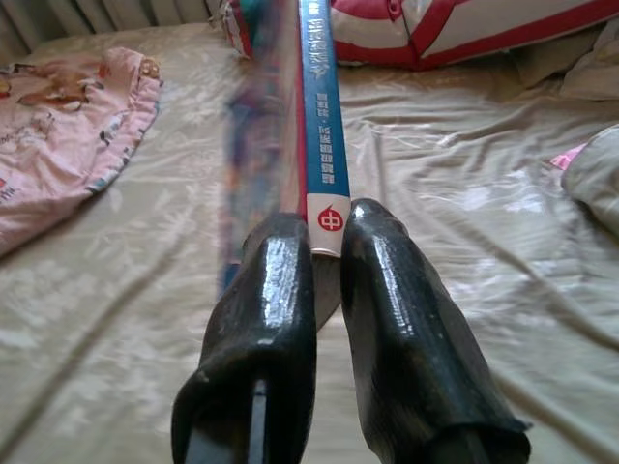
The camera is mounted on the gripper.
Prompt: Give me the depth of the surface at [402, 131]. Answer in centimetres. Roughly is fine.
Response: 69 cm

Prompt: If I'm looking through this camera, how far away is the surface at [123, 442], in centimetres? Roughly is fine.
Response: 37 cm

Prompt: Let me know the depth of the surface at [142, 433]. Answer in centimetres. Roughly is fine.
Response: 38 cm

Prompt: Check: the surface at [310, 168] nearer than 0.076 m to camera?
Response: no

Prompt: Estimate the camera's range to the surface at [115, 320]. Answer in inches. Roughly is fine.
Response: 19 in

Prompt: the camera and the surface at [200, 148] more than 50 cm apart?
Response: yes

